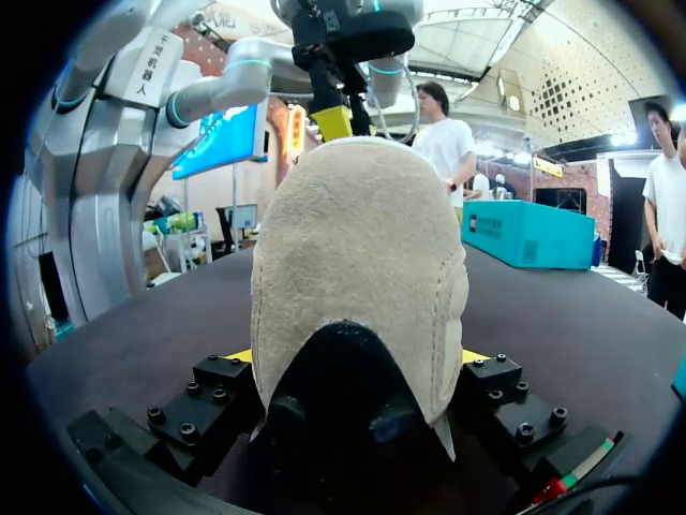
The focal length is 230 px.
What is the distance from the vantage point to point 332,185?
0.060 meters

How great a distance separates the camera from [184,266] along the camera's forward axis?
153.7 centimetres

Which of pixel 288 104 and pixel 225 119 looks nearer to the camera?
pixel 225 119

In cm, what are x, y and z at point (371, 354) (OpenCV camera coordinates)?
(0.3, 2.2, 5.1)

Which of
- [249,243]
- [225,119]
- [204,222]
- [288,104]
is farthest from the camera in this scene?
[288,104]

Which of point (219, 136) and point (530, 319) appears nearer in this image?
point (530, 319)

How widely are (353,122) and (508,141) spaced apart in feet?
22.291

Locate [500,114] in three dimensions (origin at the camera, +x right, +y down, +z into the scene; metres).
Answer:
(3.793, -3.997, 4.151)

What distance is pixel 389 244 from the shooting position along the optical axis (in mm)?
57

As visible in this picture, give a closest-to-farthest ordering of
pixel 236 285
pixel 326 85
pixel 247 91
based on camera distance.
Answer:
1. pixel 326 85
2. pixel 236 285
3. pixel 247 91

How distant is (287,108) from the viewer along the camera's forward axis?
13.997ft

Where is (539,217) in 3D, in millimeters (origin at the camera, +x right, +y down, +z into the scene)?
(382, -98, 355)

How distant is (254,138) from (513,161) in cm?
635.4

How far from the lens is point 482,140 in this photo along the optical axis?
4.852 meters

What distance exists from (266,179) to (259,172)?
0.272 m

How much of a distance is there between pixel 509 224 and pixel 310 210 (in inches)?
19.54

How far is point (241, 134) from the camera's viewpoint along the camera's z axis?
43.22 inches

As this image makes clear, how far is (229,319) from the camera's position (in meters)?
0.197

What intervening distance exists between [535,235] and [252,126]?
4.752 feet

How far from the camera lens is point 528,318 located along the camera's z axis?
19.6 centimetres

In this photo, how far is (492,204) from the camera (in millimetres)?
486

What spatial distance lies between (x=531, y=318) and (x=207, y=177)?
3288 millimetres
